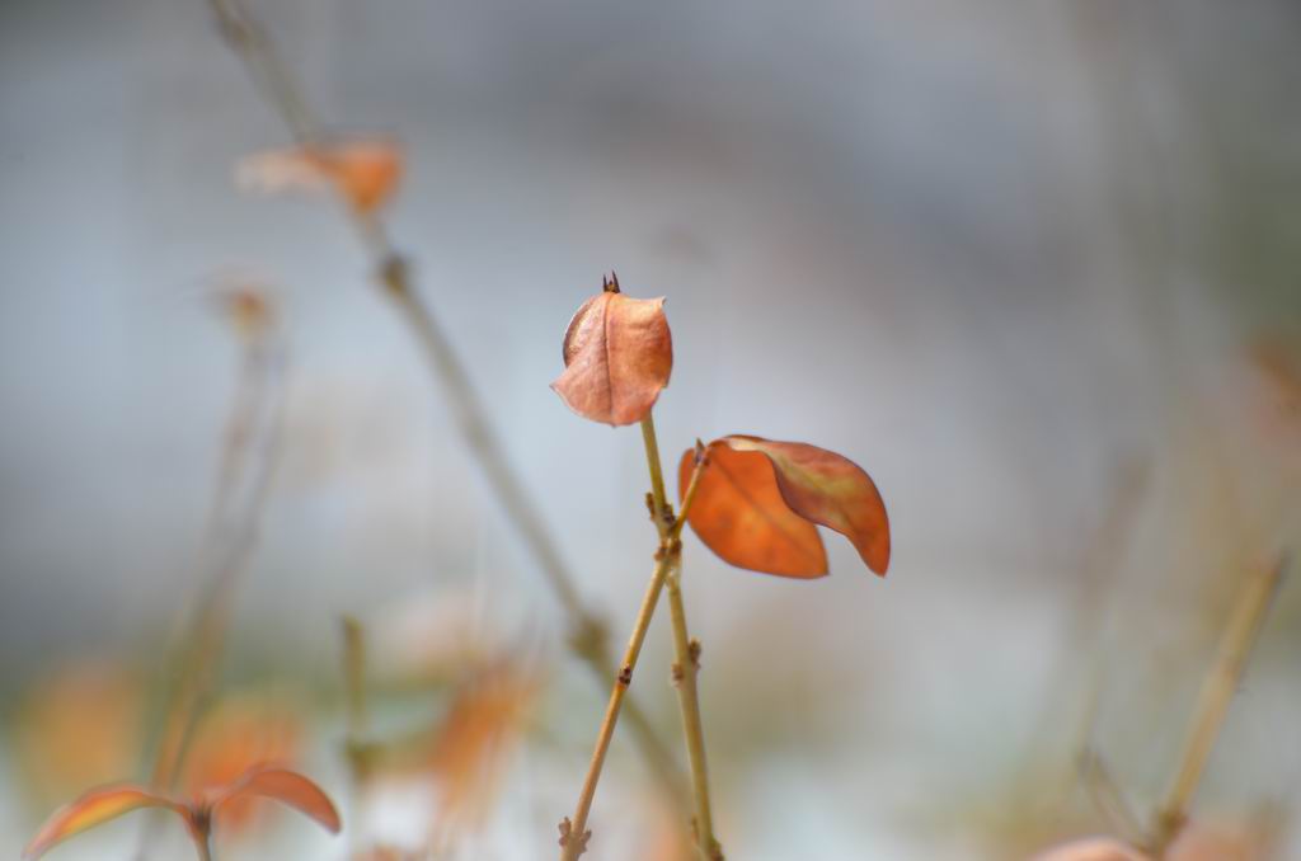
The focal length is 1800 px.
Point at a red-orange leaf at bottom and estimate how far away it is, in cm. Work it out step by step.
Location: (282, 794)
Opposite edges: (231, 782), (337, 810)
Span in the image = sqrt((337 - 231)**2 + (810 - 782)**2) = 110 px
Actual span ~ 2.0 cm
Depth = focal length * actual span / span in the image = 1800 * 2.0 / 110 = 32.7 cm
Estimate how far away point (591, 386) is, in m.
0.306
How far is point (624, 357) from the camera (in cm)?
30.8
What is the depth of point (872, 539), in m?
0.315
